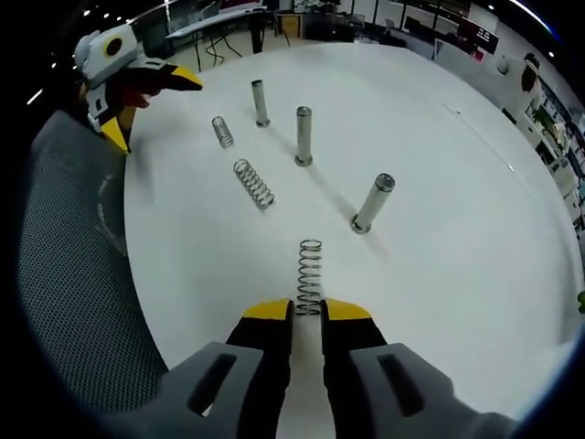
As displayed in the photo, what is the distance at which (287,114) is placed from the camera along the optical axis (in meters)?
0.224

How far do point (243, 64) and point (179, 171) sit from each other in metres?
0.369

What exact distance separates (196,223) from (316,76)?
1.086ft

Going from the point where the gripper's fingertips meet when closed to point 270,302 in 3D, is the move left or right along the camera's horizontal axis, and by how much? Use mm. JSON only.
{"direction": "left", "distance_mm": 21}

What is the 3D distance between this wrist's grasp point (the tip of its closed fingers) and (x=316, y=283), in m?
0.019

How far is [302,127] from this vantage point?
0.144 meters

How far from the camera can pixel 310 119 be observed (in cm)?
13.9

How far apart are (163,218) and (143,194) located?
0.057 meters

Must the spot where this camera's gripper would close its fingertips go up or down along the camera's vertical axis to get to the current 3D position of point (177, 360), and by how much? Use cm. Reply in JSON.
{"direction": "down", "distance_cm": 4.9}

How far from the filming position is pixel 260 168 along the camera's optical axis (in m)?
0.179

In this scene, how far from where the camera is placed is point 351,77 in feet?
0.988

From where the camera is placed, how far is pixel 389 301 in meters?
0.120

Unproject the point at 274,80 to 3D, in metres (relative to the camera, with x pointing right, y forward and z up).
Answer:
(-0.045, 0.285, 0.247)

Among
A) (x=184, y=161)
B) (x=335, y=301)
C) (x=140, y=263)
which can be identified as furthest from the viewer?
(x=184, y=161)

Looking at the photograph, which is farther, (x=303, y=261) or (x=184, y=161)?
(x=184, y=161)

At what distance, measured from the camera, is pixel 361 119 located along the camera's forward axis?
22.1cm

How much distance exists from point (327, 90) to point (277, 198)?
0.226 metres

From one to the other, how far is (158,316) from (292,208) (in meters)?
0.149

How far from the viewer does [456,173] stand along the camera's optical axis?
18.2 centimetres

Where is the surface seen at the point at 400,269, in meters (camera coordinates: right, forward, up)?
(0.078, 0.131, -0.040)

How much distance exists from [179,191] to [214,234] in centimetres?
7.0

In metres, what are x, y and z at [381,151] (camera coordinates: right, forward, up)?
(0.090, 0.192, 0.073)

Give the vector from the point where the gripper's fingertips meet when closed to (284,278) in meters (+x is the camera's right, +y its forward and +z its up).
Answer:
(-0.014, 0.005, 0.019)

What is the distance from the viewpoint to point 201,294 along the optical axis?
0.406 feet

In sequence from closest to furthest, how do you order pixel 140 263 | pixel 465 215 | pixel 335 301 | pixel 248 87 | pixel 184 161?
1. pixel 335 301
2. pixel 140 263
3. pixel 465 215
4. pixel 184 161
5. pixel 248 87

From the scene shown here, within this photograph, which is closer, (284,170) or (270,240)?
(270,240)

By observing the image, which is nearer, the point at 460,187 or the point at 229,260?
the point at 229,260
